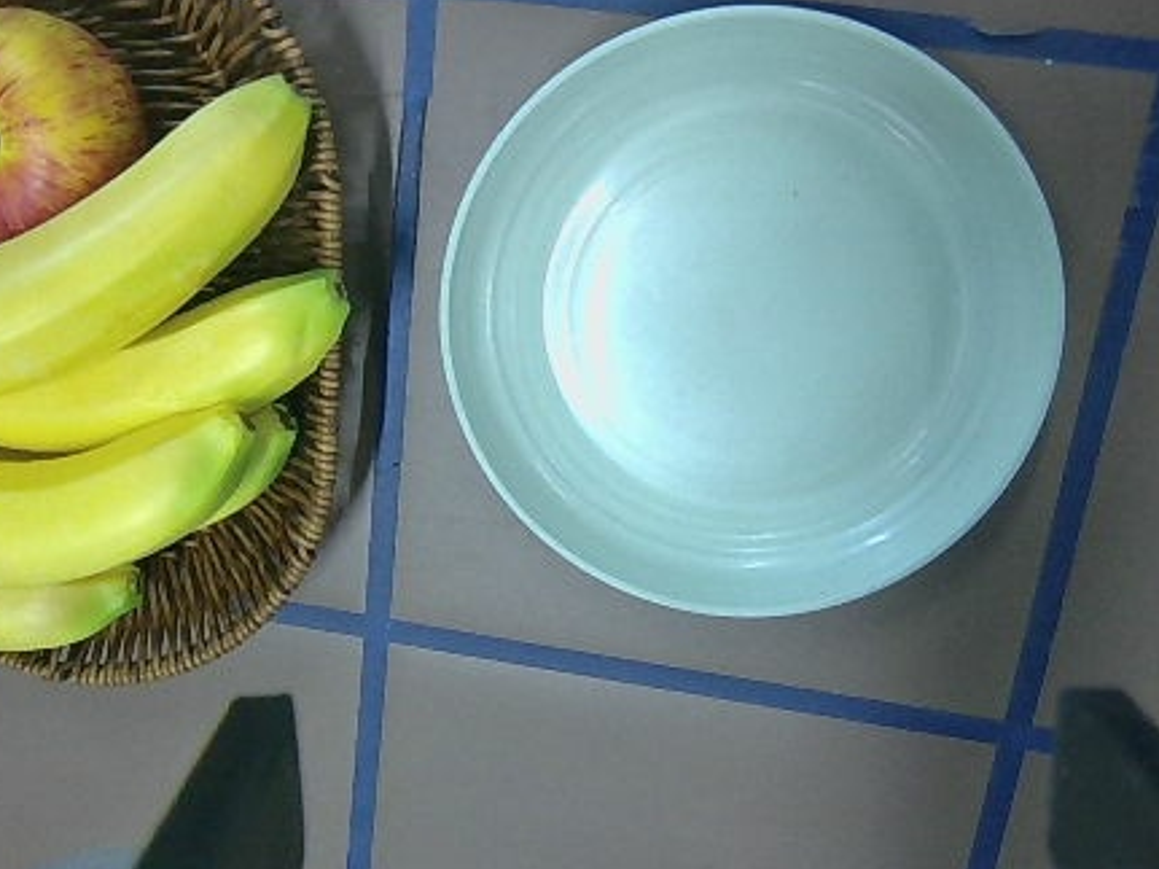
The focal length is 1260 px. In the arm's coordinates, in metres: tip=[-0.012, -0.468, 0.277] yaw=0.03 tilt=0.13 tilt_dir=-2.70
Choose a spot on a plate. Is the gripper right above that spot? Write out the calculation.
Plate: pixel (751, 310)
Going straight down, the gripper lands at: (731, 321)
Error right in the picture ≈ 0.007 m
Error up in the picture ≈ 0.004 m
Picture right, in the arm's axes = (cos(yaw), sin(yaw)) = (cos(0.03), sin(0.03)) = (1.000, 0.030)
Picture up, in the arm's axes = (-sin(yaw), cos(yaw)) = (-0.030, 1.000)
Move = error right × picture right + error up × picture up = 0.007 × (1.000, 0.030) + 0.004 × (-0.030, 1.000) = (0.007, 0.004) m
New position = tip + move = (-0.012, -0.468) + (0.007, 0.004) = (-0.005, -0.464) m
Length of the move = √(0.007² + 0.004²) = 0.008 m
Lined up (within 0.02 m)? 0.008 < 0.02, so yes
